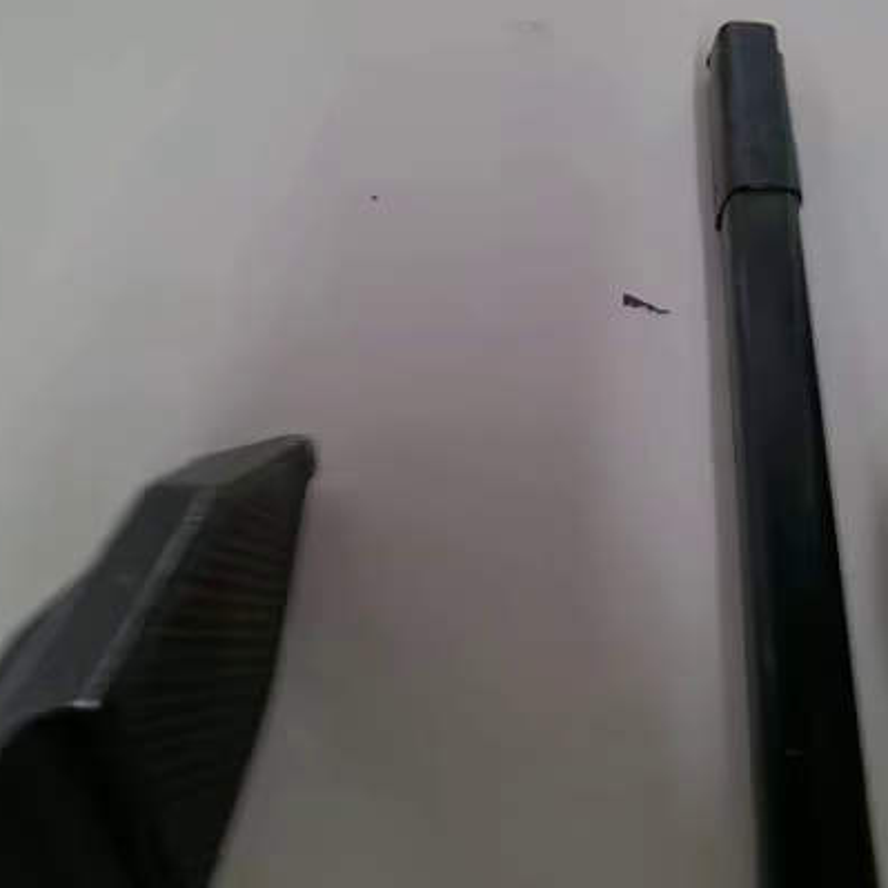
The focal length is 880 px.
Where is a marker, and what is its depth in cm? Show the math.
Position in the image: (780, 539)
Edges: (737, 495), (830, 485)
Apparent span = √((830 - 737)² + (495 - 485)²) = 94 px
Actual span ≈ 1.0 cm
Distance from the camera = focal length × actual span / apparent span = 880 × 1.0 / 94 = 9.4 cm
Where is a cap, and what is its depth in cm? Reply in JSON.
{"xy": [751, 105], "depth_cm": 12.3}
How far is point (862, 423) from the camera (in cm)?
10.9
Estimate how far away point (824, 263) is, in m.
0.121
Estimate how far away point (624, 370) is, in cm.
11.5
